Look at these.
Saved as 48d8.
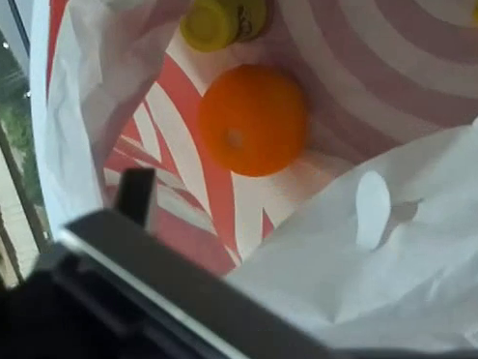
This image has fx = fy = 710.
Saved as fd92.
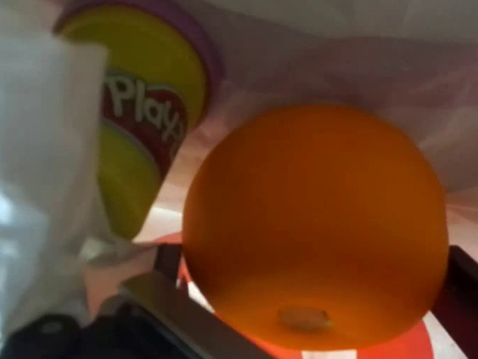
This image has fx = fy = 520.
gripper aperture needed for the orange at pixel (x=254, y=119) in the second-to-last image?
Somewhere near 77 mm.
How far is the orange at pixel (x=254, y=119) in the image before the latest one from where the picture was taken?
I'd estimate 470 mm.
